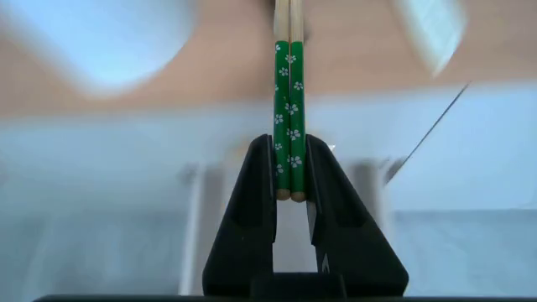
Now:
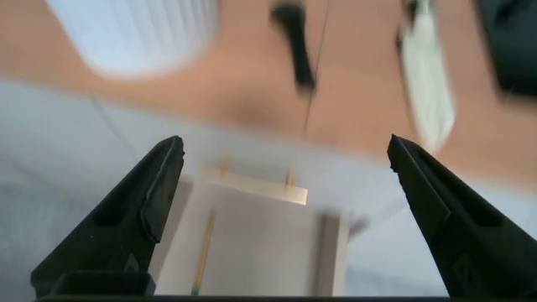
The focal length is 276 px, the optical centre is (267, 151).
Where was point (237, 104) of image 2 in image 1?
[238, 82]
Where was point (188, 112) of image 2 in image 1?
[197, 102]
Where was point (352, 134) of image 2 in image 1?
[354, 77]
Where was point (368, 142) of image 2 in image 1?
[372, 79]
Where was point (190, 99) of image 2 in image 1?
[196, 90]
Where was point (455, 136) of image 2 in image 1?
[461, 47]
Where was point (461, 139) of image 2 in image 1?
[469, 49]
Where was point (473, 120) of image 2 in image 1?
[479, 25]
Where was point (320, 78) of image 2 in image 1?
[311, 33]
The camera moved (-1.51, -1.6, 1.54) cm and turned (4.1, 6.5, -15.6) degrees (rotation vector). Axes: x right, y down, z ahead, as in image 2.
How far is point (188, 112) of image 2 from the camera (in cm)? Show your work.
In image 1: (197, 102)
Lens distortion: small
Without the rotation = (197, 102) rotated by (-4.1, -6.5, 15.6) degrees = (178, 99)
Parallax in y = 99 − 112 = -13 px
Pixels from centre = 99 − 151 = -52 px
Depth = (focal length × move down − pixels from centre × move ahead) ÷ parallax = (276 × (-1.6) − (-52) × 1.54) ÷ (-13) = (-441.6 − (-80.08)) ÷ (-13) = -361.52 ÷ (-13) = 27.8 cm
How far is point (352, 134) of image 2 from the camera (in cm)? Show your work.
In image 1: (354, 77)
Lens distortion: small
Without the rotation = (354, 77) rotated by (-4.1, -6.5, 15.6) degrees = (333, 120)
Parallax in x = 333 − 352 = -19 px
Pixels from centre = 333 − 267 = 66 px
Depth = (focal length × move right − pixels from centre × move ahead) ÷ parallax = (276 × (-1.51) − 66 × 1.54) ÷ (-19) = (-416.76 − 101.64) ÷ (-19) = -518.4 ÷ (-19) = 27.3 cm
